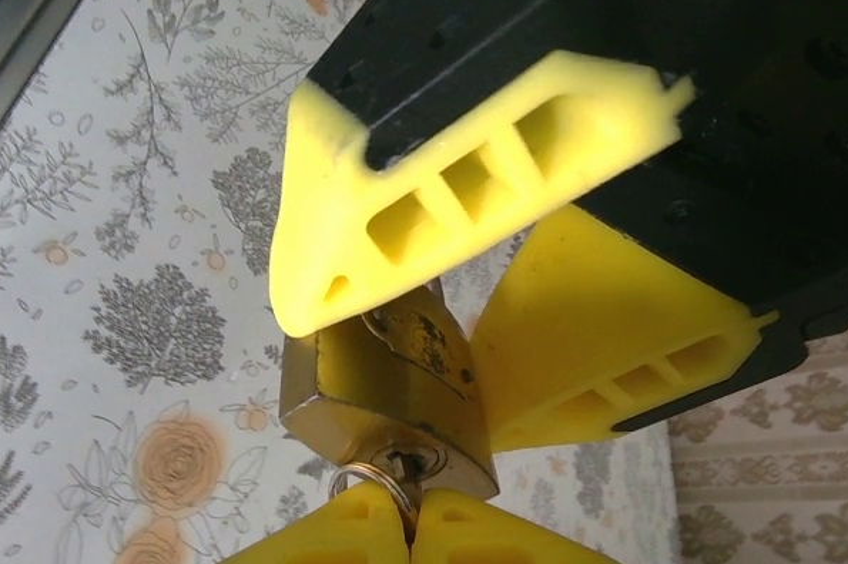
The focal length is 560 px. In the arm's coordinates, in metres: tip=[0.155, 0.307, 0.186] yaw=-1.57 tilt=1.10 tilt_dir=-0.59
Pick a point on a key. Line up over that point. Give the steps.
Key: at (402, 467)
Going straight down, the gripper lands at: (56, 528)
Offset right in the image ≈ -0.005 m, ignoring height (the point only appears right of the landing spot because of the viewpoint)
Offset up in the image ≈ 0.006 m
Image right, in the arm's axes = (cos(yaw), sin(yaw)) = (cos(-1.57), sin(-1.57)) = (0.001, -1.000)
Image up, in the arm's axes = (-sin(yaw), cos(yaw)) = (1.000, 0.001)
Move = offset right × image right + offset up × image up = -0.005 × (0.001, -1.000) + 0.006 × (1.000, 0.001) = (0.006, 0.005) m
Target = tip + move = (0.155, 0.307) + (0.006, 0.005) = (0.161, 0.312) m
Length of the move = √(0.006² + 0.005²) = 0.008 m
Lined up to begin with (within 0.02 m)? 0.008 < 0.02, so yes
